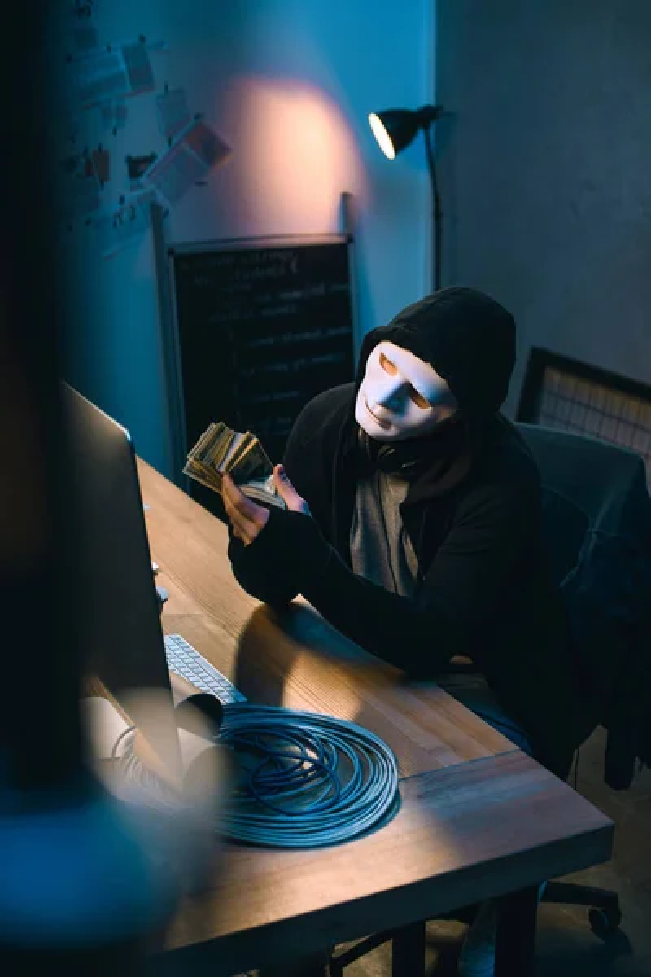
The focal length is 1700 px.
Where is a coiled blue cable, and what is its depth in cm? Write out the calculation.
Pixel: (305, 777)
Edges: (218, 741), (397, 793)
Size in the image = √((397 − 218)² + (793 − 741)²) = 186 px
True size ≈ 28.9 cm
Distance from the camera = focal length × true size ÷ size in the image = 1700 × 28.9 ÷ 186 = 264.1 cm
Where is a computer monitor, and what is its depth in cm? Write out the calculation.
Pixel: (114, 570)
Edges: (72, 388), (157, 753)
Size in the image = √((157 − 72)² + (753 − 388)²) = 375 px
True size ≈ 52.1 cm
Distance from the camera = focal length × true size ÷ size in the image = 1700 × 52.1 ÷ 375 = 236.2 cm
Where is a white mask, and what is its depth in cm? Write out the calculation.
Pixel: (401, 396)
Edges: (367, 368), (440, 422)
Size in the image = √((440 − 367)² + (422 − 368)²) = 91 px
True size ≈ 16.8 cm
Distance from the camera = focal length × true size ÷ size in the image = 1700 × 16.8 ÷ 91 = 313.8 cm
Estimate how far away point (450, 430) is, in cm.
319.9
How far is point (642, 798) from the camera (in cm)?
414.8
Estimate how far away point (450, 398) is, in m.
3.107
